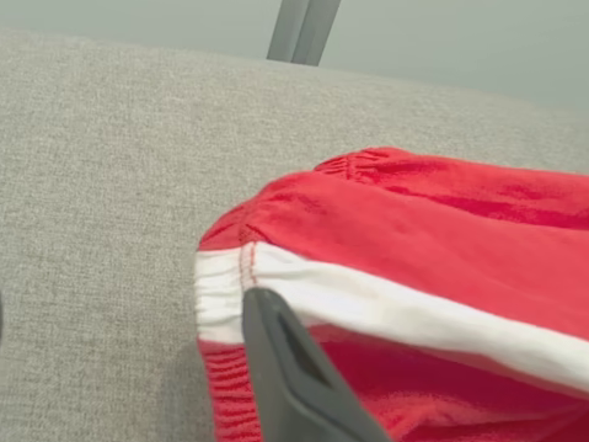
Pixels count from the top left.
1. What's the depth to the spot at pixel <376, 63>?
[A] 82.8 centimeters [B] 42.9 centimeters
[A]
2. What depth would a depth sensor at the camera report for the spot at pixel <17, 5>?
[A] 42.1 centimeters [B] 66.2 centimeters
[B]
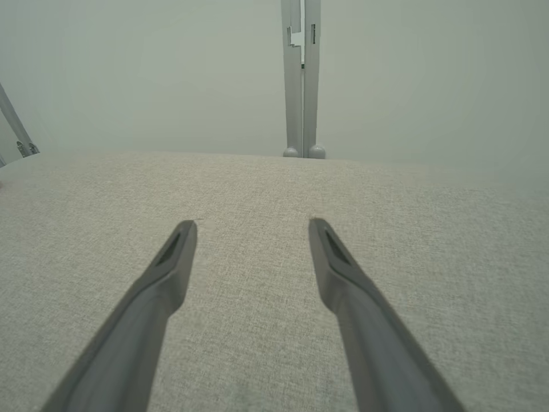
3. What's the depth to the spot at pixel <326, 110>?
[A] 31.8 centimeters [B] 15.2 centimeters [C] 66.7 centimeters
[C]
4. What depth would a depth sensor at the camera report for the spot at pixel <86, 285>?
[A] 6.2 centimeters [B] 14.4 centimeters [C] 22.0 centimeters [D] 9.4 centimeters
[C]
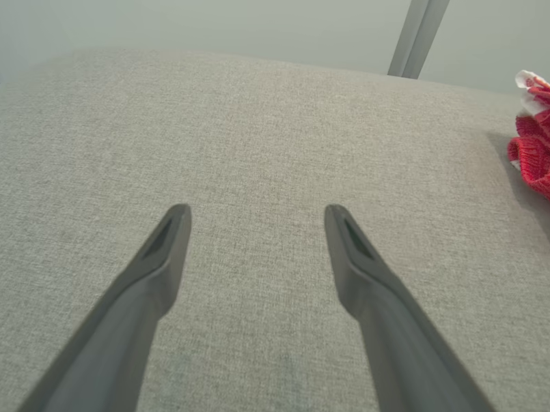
5. What's the depth to the spot at pixel <85, 10>?
[A] 233.9 centimeters [B] 154.1 centimeters [C] 66.9 centimeters [D] 101.5 centimeters
[C]
6. What depth would a depth sensor at the camera report for the spot at pixel <225, 256>?
[A] 18.4 centimeters [B] 9.8 centimeters
[A]
